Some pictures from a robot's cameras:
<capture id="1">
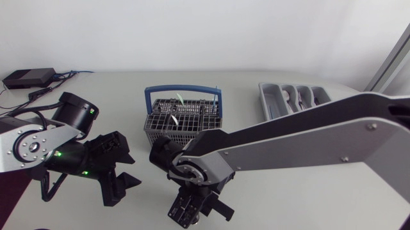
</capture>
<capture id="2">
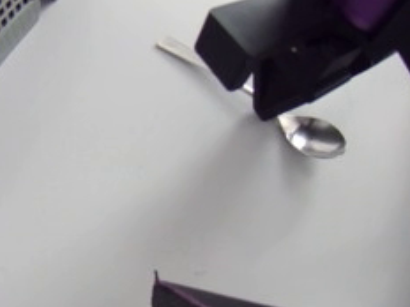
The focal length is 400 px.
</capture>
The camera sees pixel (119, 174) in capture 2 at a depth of 20.6 centimetres.
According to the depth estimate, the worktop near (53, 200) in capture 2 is 19.1 centimetres from the camera.
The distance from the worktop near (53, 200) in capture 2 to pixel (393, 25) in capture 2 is 17.4 centimetres.
